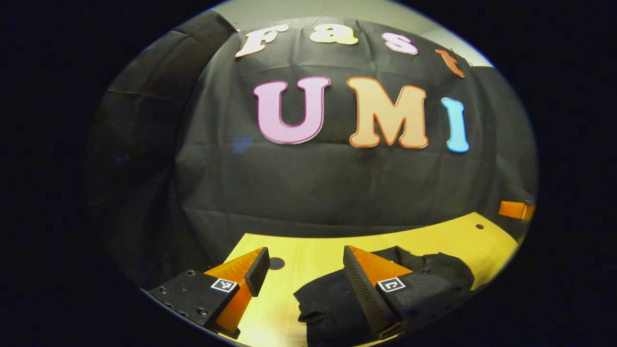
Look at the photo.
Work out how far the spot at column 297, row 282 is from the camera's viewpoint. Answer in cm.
25.1 centimeters
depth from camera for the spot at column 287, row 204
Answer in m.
0.565 meters
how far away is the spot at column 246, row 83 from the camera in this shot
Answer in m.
0.493 meters
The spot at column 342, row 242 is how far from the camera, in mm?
405 millimeters
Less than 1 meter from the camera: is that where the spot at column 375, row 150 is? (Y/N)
Y
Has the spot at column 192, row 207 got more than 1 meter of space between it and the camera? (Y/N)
N
